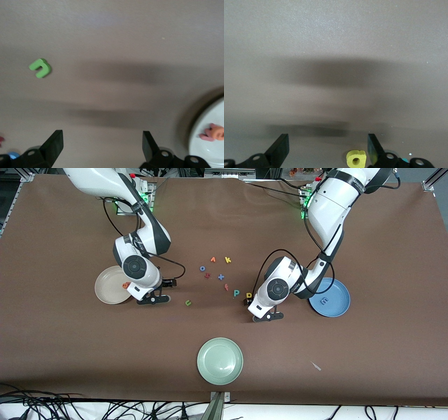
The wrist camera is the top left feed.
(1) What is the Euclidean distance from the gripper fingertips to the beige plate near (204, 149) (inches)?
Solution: About 9.0 inches from the beige plate near (204, 149).
